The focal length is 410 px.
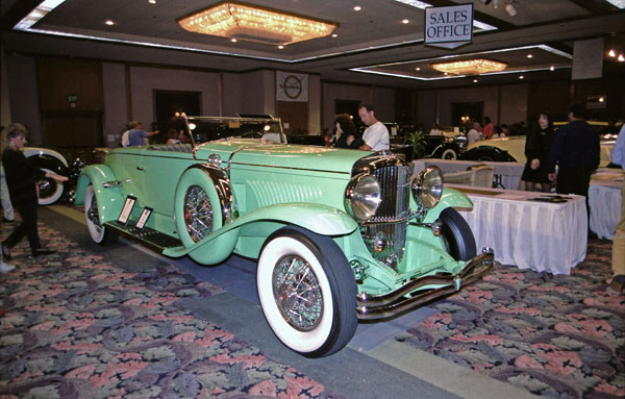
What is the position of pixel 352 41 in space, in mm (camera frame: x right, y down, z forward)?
(1049, -4142, 10828)

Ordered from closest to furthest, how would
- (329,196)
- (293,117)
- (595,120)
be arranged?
(329,196) → (595,120) → (293,117)

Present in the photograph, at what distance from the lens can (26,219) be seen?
4.41 metres

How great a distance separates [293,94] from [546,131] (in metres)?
10.5

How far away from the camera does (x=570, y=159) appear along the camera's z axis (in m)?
5.03

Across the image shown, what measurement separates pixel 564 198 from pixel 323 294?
3.27 m

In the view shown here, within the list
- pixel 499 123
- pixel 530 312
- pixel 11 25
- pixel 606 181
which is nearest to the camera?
pixel 530 312

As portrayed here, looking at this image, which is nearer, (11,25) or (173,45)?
(11,25)

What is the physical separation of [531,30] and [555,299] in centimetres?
790

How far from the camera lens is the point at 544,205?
3.98 metres

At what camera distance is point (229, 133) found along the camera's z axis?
4125mm

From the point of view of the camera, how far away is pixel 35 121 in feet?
37.2

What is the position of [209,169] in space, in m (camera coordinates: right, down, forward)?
(-0.82, -0.24, 3.32)

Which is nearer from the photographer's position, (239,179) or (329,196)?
(329,196)

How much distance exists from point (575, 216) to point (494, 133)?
11783 mm

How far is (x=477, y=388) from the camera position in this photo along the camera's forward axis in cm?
220

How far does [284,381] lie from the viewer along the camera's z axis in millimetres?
2268

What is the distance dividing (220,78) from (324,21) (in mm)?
7081

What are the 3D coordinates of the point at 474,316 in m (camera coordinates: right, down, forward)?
(1.22, 0.88, 3.11)

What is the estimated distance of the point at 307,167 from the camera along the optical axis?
9.16 ft

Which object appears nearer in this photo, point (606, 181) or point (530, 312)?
point (530, 312)

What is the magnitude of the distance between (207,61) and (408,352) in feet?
40.5

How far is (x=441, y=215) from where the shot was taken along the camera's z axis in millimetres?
3201
